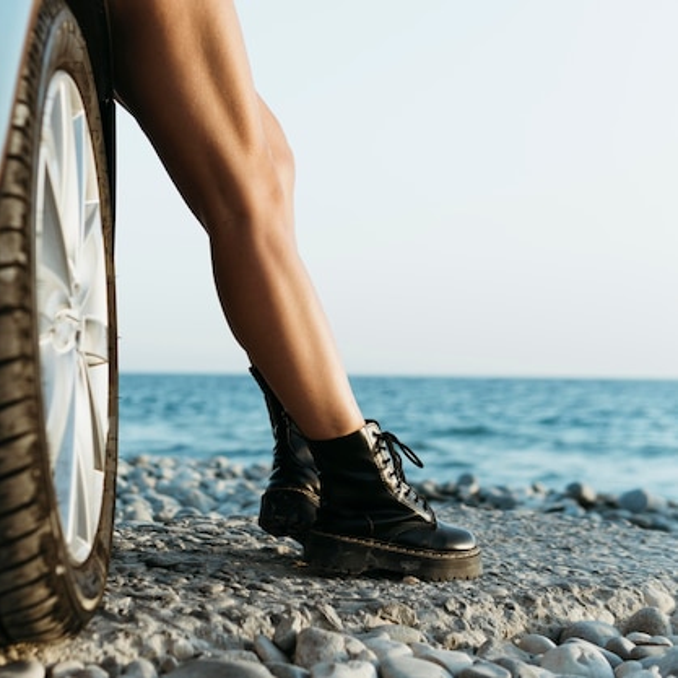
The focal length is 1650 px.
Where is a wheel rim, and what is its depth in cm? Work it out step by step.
Pixel: (73, 316)
Endpoints: (64, 72), (83, 560)
Size in pixels = √((83 − 64)² + (560 − 72)²) = 488 px
Real size ≈ 46.3 cm
Depth = focal length × real size ÷ size in pixels = 1650 × 46.3 ÷ 488 = 156.5 cm
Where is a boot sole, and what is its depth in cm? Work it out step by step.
Pixel: (387, 558)
Endpoints: (304, 550), (482, 568)
Size in pixels = √((482 − 304)² + (568 − 550)²) = 179 px
Real size ≈ 21.2 cm
Depth = focal length × real size ÷ size in pixels = 1650 × 21.2 ÷ 179 = 195.4 cm
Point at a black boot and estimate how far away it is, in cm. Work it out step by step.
Pixel: (288, 475)
Endpoints: (256, 368), (296, 538)
Size in pixels = √((296 − 256)² + (538 − 368)²) = 175 px
Real size ≈ 22.2 cm
Depth = focal length × real size ÷ size in pixels = 1650 × 22.2 ÷ 175 = 209.3 cm
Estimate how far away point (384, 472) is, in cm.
195.8
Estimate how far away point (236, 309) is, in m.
1.879
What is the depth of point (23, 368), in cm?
135.4
